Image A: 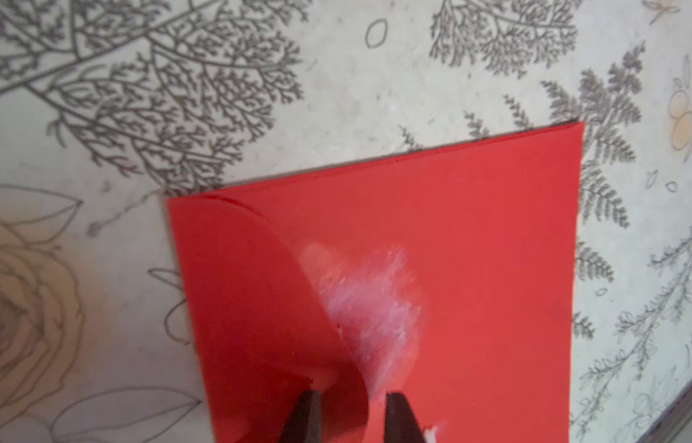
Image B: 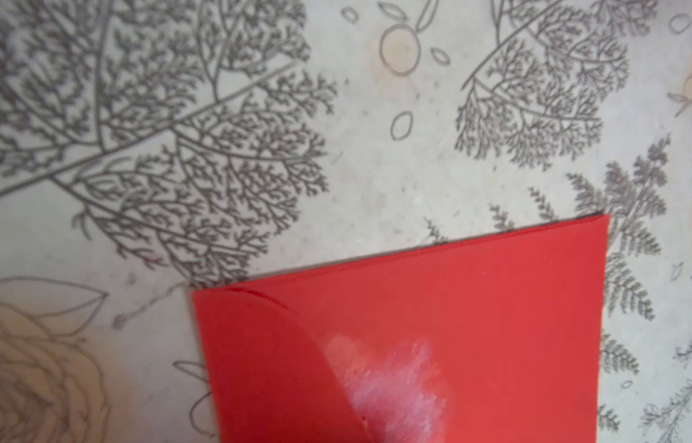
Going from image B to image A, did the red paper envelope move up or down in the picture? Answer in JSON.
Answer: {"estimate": "up"}
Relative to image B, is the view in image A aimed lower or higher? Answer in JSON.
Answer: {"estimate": "lower"}
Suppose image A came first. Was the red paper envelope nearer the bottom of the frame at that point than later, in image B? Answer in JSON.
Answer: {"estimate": "no"}
